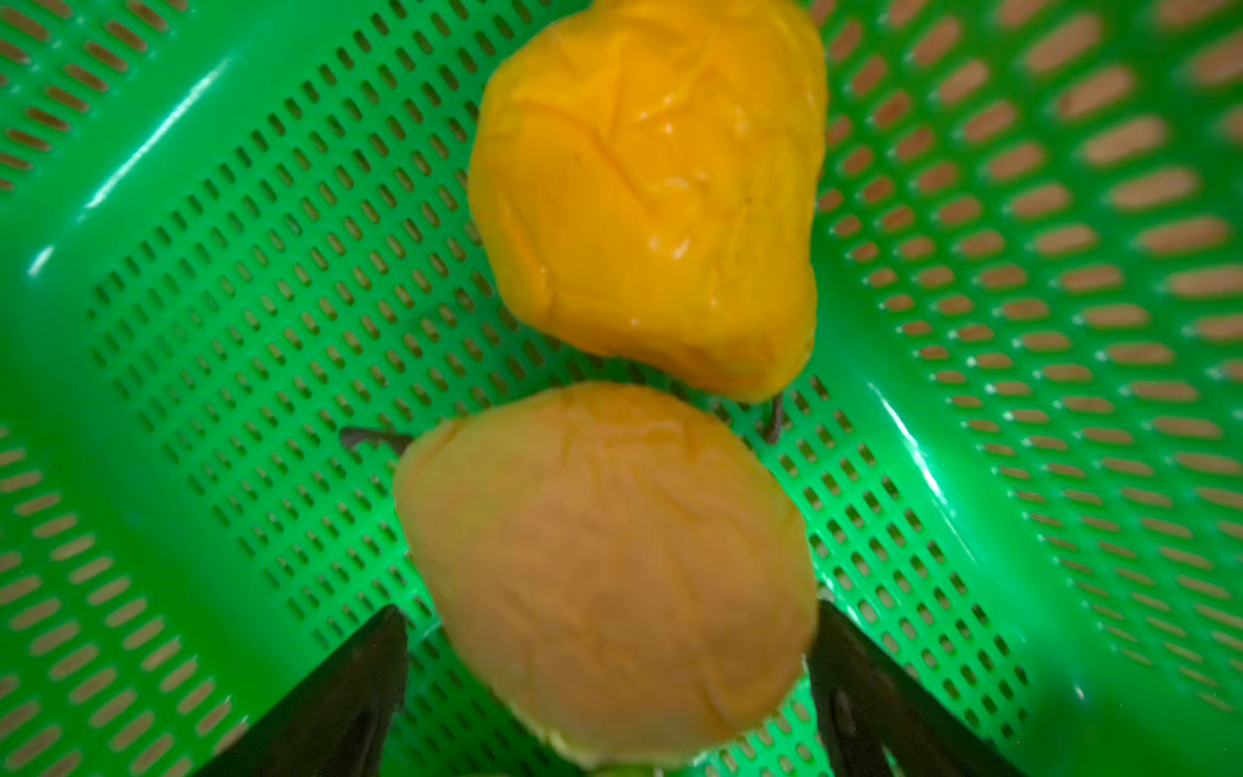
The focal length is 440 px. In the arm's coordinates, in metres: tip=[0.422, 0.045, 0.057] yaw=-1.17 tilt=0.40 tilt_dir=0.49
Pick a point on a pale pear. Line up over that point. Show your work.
Pale pear: pixel (606, 539)
Going straight down, the gripper lands at: (616, 538)
Offset right in the image ≈ 0.000 m
Offset up in the image ≈ 0.027 m
Image right, in the arm's axes = (cos(yaw), sin(yaw)) = (cos(-1.17), sin(-1.17)) = (0.390, -0.921)
Image up, in the arm's axes = (-sin(yaw), cos(yaw)) = (0.921, 0.390)
Move = offset right * image right + offset up * image up = 0.000 * (0.390, -0.921) + 0.027 * (0.921, 0.390) = (0.025, 0.011) m
Target = tip + move = (0.422, 0.045) + (0.025, 0.011) = (0.447, 0.056) m
Distance to move = sqrt(0.025^2 + 0.011^2) = 0.027 m
Lined up before moving (within 0.02 m)? 0.027 >= 0.02, so no
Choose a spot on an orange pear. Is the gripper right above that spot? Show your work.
Orange pear: pixel (653, 194)
Going straight down, the gripper lands at: (616, 538)
Offset right in the image ≈ 0.007 m
Offset up in the image ≈ 0.082 m
Image right, in the arm's axes = (cos(yaw), sin(yaw)) = (cos(-1.17), sin(-1.17)) = (0.390, -0.921)
Image up, in the arm's axes = (-sin(yaw), cos(yaw)) = (0.921, 0.390)
Move = offset right * image right + offset up * image up = 0.007 * (0.390, -0.921) + 0.082 * (0.921, 0.390) = (0.078, 0.026) m
Target = tip + move = (0.422, 0.045) + (0.078, 0.026) = (0.500, 0.071) m
Distance to move = sqrt(0.078^2 + 0.026^2) = 0.082 m
Lined up (within 0.02 m)? 0.082 >= 0.02, so no
